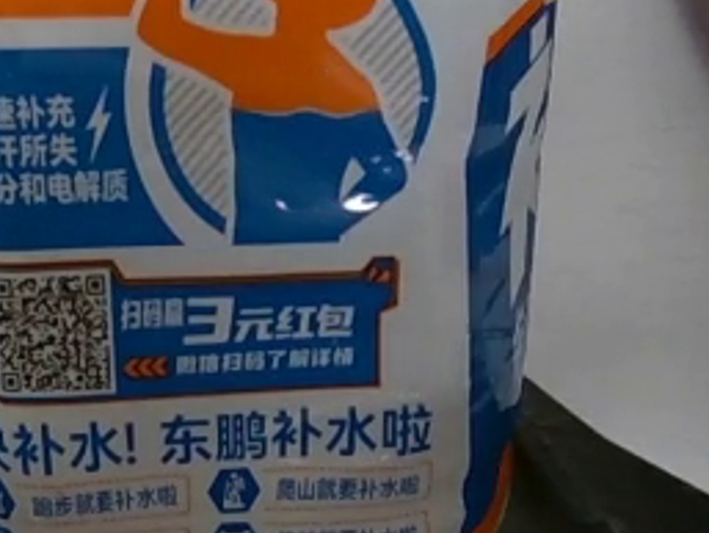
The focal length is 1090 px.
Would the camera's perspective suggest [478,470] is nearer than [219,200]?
No

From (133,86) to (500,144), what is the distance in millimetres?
31

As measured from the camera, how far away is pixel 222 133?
82 millimetres

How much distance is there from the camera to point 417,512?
10.2 centimetres

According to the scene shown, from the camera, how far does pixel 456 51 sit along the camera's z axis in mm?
86

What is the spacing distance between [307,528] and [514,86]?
0.140 feet

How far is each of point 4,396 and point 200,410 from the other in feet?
0.053

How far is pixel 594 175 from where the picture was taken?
190 millimetres

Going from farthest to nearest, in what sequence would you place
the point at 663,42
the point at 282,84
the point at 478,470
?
the point at 663,42 → the point at 478,470 → the point at 282,84

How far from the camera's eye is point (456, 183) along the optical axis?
90mm

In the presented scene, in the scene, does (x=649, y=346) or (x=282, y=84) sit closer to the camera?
(x=282, y=84)

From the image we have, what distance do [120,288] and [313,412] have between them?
0.020m

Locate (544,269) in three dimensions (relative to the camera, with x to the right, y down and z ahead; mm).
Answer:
(33, 0, 193)

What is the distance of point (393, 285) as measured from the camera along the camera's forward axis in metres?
0.091

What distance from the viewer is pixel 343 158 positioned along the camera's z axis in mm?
85

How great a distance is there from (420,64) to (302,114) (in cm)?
1.0

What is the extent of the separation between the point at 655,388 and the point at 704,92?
55mm

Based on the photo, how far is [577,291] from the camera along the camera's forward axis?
0.196 metres

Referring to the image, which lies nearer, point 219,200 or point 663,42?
point 219,200

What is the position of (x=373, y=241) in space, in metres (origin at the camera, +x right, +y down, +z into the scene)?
(0.001, -0.002, 0.089)

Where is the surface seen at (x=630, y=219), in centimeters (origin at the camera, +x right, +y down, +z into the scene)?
(4.8, -0.8, 19.4)

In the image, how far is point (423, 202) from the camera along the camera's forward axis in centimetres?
9.0

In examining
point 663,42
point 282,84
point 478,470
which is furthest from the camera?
point 663,42
